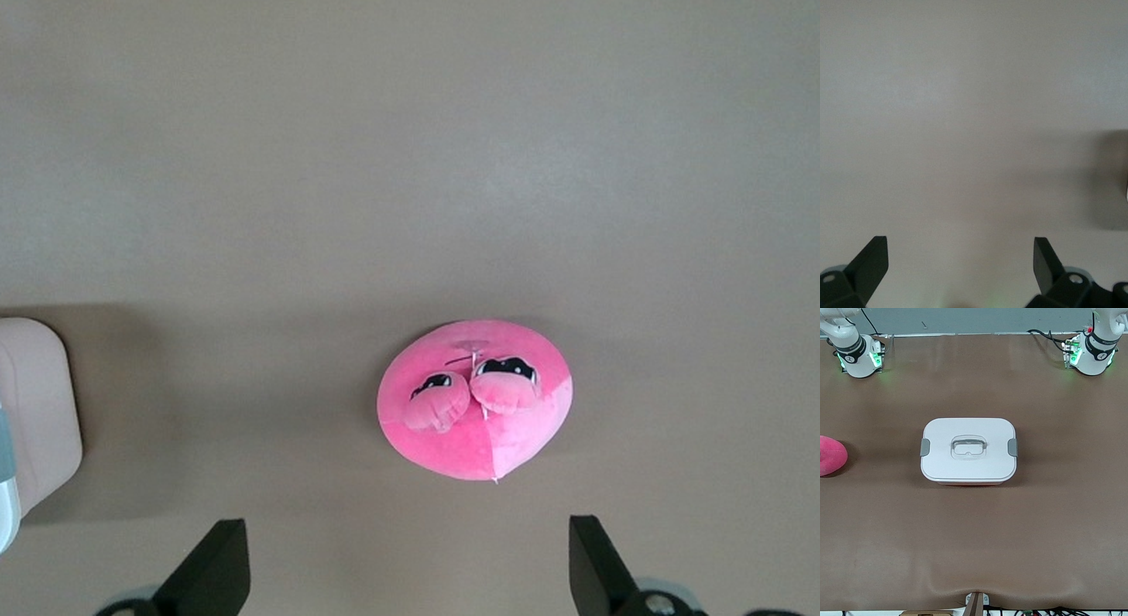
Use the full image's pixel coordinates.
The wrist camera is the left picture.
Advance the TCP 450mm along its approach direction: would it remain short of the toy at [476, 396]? Nope.
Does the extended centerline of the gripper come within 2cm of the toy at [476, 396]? Nope.
